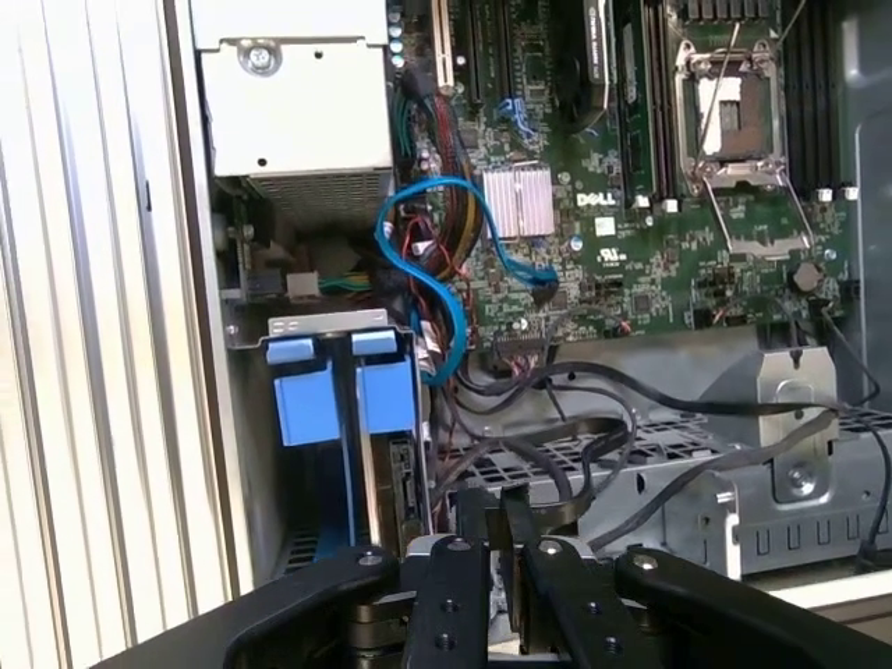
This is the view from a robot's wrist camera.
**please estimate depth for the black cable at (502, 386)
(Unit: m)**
0.350 meters

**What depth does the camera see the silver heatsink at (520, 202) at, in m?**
0.348 meters

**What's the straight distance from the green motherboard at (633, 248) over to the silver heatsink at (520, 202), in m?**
0.085 meters

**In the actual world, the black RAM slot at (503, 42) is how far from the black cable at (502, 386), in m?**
0.216 meters

